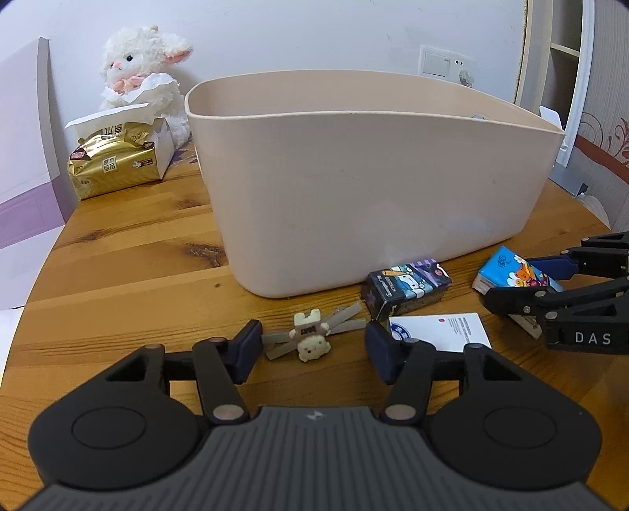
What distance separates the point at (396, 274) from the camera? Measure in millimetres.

Approximately 176 mm

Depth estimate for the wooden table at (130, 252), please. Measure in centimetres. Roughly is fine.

Approximately 23 cm

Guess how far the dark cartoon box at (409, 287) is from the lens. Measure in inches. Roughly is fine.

Approximately 7 in

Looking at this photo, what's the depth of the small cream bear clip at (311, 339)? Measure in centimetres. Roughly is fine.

Approximately 15 cm

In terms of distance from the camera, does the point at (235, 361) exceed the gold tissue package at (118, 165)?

No

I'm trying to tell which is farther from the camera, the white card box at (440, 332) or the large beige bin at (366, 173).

The white card box

